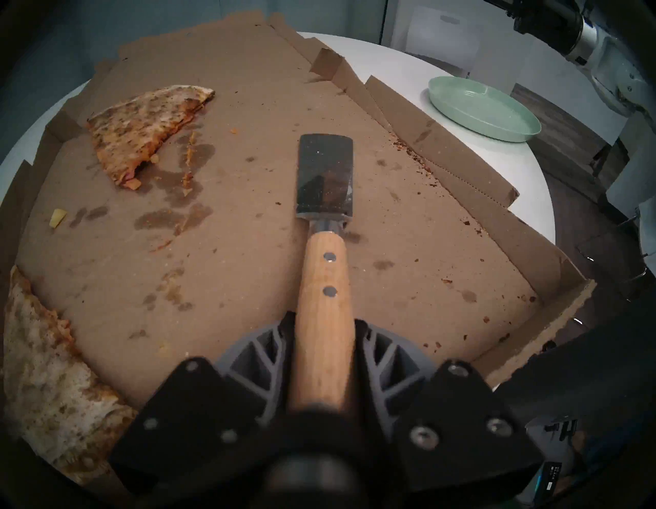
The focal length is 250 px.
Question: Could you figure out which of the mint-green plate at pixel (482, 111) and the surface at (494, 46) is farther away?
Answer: The surface at (494, 46)

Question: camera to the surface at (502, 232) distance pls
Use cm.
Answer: 19 centimetres

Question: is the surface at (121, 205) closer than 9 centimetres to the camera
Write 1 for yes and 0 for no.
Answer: 0

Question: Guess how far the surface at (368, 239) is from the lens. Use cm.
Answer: 19 centimetres

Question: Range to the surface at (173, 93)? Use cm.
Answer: 28 centimetres

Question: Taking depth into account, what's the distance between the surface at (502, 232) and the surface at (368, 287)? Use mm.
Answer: 125 millimetres

